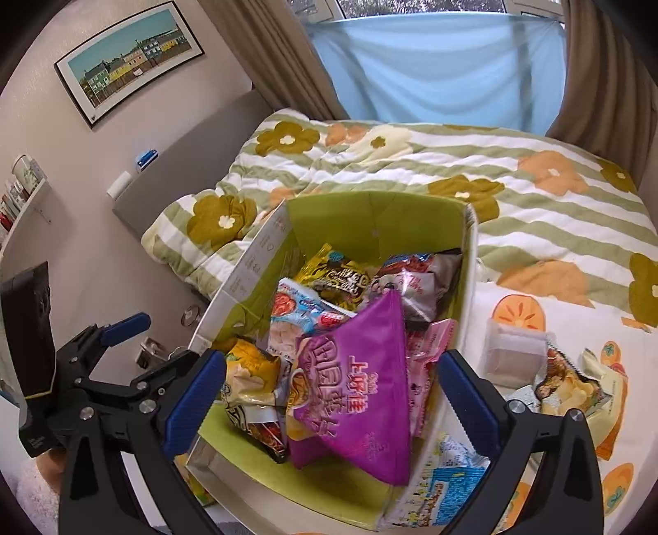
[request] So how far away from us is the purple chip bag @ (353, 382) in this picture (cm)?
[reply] 15.3 cm
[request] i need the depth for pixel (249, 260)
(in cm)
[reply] 31.6 cm
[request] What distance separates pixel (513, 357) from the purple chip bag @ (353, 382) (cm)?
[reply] 18.7 cm
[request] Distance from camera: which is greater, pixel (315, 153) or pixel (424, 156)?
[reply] Pixel (315, 153)
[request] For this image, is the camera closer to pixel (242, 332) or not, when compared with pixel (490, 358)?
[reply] No
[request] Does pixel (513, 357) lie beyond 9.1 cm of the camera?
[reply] Yes
